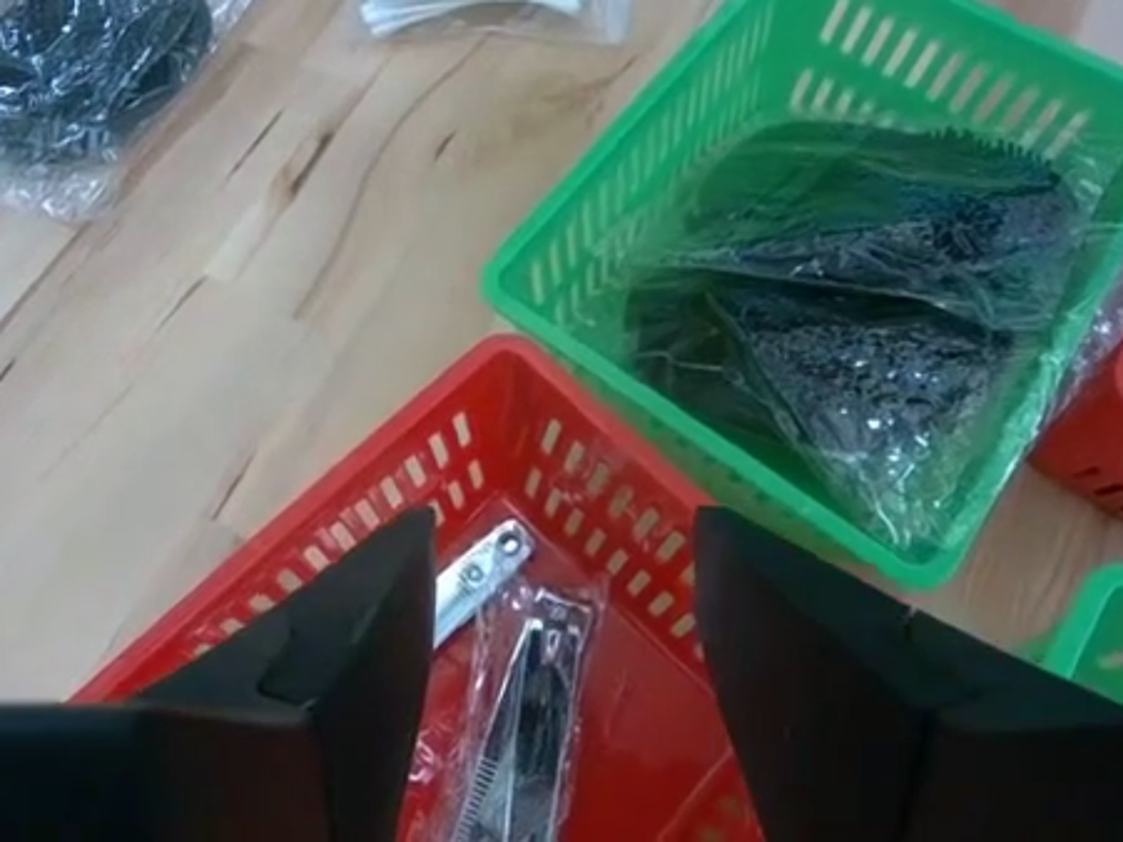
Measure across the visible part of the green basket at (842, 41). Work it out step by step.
Physical size ≈ 11.2 cm
Edges: (615, 124), (1069, 363)
Size in pixels = √((1069 − 615)² + (363 − 124)²) = 513 px
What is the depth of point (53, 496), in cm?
21.8
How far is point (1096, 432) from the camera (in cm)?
18.5
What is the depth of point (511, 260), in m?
0.180
